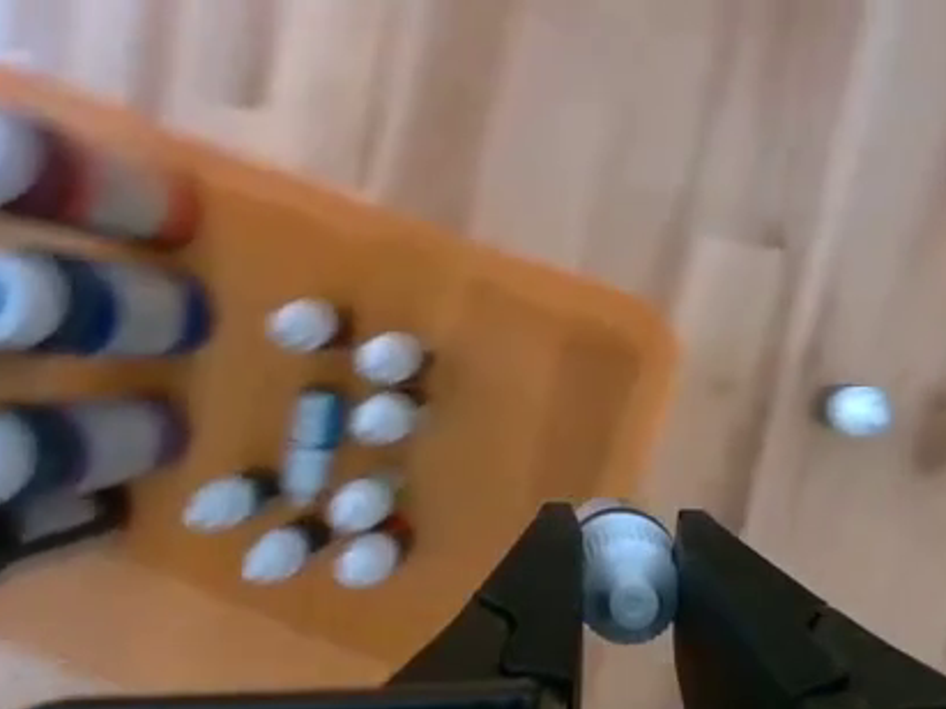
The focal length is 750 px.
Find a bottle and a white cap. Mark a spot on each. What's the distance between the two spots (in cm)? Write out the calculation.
Bottle: at (12, 300), depth: about 21.3 cm
White cap: at (392, 355), depth: about 25.8 cm
Gap across the image: about 10.0 cm
Depth gap = 25.8 - 21.3 = 4.5 cm
Straight-line distance = sqrt(gap across the image^2 + depth gap^2) = sqrt(10.0^2 + 4.5^2) = 11.0 cm
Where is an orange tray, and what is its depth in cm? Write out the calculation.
Position in the image: (555, 348)
Opposite edges: (188, 581), (331, 192)
Span in the image = sqrt((331 - 188)^2 + (581 - 192)^2) = 414 px
Physical span: about 17.4 cm
Depth = focal length * physical span / span in the image = 750 * 17.4 / 414 = 31.5 cm
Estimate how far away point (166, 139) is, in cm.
30.1
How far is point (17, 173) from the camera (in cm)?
21.8
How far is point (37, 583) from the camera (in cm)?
31.9
